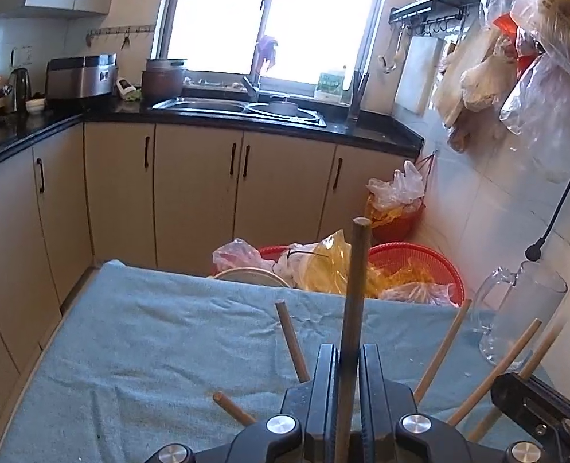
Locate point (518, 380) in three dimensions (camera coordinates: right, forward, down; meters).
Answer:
(0.105, 0.125, 0.068)

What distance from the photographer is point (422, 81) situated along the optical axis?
52.51 inches

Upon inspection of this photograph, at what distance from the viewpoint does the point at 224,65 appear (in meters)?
1.800

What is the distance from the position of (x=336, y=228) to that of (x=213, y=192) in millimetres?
547

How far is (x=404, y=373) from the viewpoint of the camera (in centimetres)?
40.1

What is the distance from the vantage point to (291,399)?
0.090 m

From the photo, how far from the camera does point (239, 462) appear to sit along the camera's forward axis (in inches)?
2.55

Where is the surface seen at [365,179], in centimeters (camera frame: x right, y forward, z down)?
(32.4, 140.5, -21.6)

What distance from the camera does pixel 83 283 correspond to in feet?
4.945

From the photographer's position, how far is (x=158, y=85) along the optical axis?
1.558 m

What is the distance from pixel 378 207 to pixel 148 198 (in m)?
0.964

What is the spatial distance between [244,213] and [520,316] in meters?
1.214

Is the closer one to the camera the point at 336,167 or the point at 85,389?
the point at 85,389

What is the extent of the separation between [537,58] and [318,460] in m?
0.748

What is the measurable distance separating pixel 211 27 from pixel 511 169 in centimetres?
169.2

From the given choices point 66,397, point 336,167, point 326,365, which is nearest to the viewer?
point 326,365

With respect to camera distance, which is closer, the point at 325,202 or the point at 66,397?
the point at 66,397

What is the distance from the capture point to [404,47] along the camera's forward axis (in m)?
1.518

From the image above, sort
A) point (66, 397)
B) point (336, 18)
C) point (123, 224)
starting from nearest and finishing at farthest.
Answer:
1. point (66, 397)
2. point (123, 224)
3. point (336, 18)

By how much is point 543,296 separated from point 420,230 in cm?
89.4

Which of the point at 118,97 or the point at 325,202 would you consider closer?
the point at 325,202

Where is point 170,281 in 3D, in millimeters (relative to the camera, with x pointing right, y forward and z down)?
(-172, 503, 71)

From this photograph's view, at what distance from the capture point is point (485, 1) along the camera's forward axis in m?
0.619
